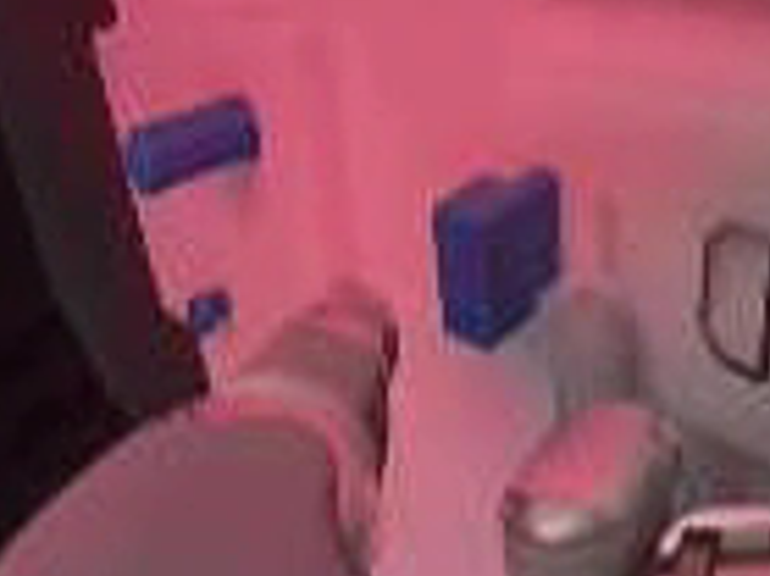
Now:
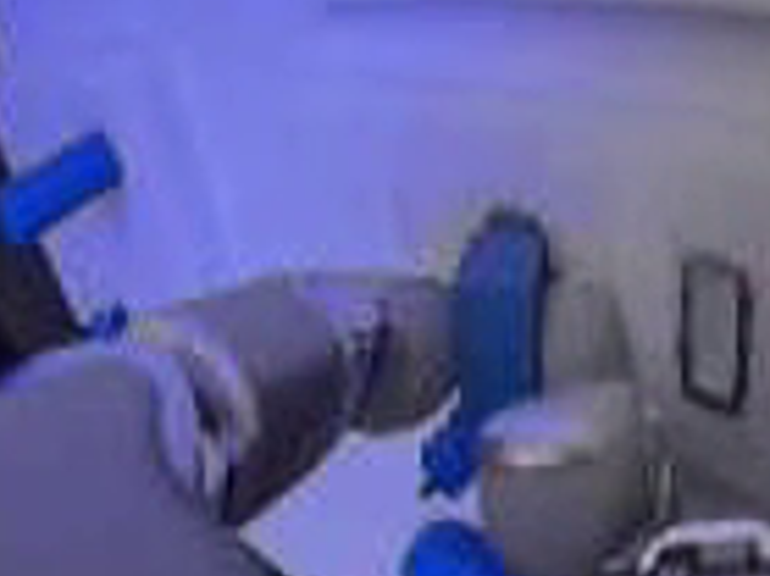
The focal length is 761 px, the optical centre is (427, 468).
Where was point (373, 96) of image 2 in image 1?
[593, 89]
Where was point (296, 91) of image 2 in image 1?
[495, 74]
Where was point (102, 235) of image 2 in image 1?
[221, 210]
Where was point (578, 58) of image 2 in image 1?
out of view
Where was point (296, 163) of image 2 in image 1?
[477, 153]
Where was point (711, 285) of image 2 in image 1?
out of view
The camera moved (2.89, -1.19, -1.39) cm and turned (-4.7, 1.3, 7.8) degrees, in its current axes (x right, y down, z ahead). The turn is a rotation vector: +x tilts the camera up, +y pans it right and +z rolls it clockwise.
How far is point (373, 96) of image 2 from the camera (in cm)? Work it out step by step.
Same point in image 1: (593, 89)
Lens distortion: too large to triangulate
Depth by eye ≈ 13.8 cm
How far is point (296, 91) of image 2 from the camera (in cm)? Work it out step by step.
Same point in image 1: (495, 74)
Lens distortion: too large to triangulate
Depth by eye ≈ 15.4 cm
